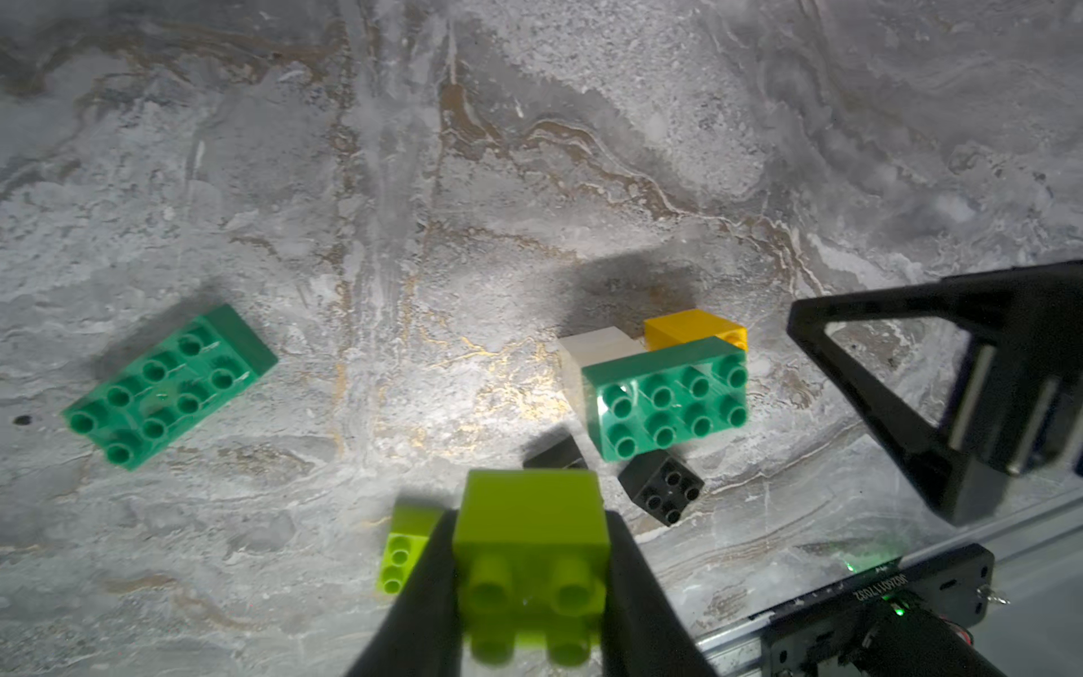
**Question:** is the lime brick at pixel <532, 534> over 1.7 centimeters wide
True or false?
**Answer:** true

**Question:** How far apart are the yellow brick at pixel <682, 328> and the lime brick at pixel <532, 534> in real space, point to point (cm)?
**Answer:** Best guess: 13.7 centimeters.

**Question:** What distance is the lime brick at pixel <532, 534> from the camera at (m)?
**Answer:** Roughly 0.074 meters.

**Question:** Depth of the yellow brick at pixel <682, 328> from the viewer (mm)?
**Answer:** The yellow brick at pixel <682, 328> sits about 184 millimeters away.

